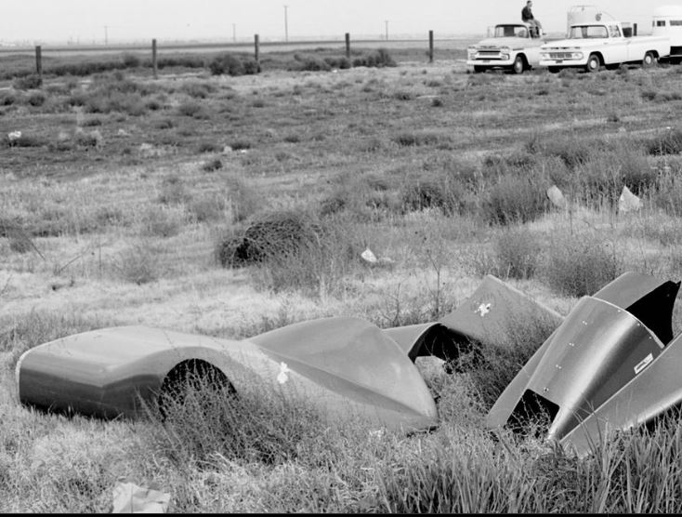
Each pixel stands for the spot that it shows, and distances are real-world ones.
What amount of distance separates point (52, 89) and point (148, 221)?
2205 cm

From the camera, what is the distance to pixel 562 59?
31.3 metres

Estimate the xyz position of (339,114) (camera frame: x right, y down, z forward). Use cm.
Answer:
(-3, -309, 2145)

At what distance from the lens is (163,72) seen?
145ft

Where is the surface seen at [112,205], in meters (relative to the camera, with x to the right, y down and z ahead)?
(-2.60, -0.61, 11.37)

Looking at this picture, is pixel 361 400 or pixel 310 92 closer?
pixel 361 400

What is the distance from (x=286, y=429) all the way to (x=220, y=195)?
759cm

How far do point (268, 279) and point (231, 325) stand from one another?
1.13m

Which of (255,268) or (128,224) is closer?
(255,268)

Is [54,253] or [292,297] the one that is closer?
[292,297]

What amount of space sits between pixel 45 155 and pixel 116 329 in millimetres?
11914

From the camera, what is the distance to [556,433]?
4035 mm

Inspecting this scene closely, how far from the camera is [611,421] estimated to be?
13.2 ft

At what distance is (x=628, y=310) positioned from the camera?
503 cm

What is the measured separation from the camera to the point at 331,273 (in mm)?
7449

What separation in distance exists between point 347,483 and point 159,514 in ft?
2.25

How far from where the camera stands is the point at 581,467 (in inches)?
141

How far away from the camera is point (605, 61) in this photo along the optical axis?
1262 inches

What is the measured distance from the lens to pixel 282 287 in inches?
291

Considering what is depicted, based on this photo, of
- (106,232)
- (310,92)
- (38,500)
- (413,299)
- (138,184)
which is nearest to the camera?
(38,500)

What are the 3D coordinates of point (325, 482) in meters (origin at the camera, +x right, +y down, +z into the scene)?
(-0.06, 0.81, 3.63)

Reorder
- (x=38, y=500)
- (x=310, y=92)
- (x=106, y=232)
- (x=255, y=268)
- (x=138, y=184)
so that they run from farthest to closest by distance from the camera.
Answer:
(x=310, y=92), (x=138, y=184), (x=106, y=232), (x=255, y=268), (x=38, y=500)

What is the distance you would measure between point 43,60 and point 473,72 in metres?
33.6
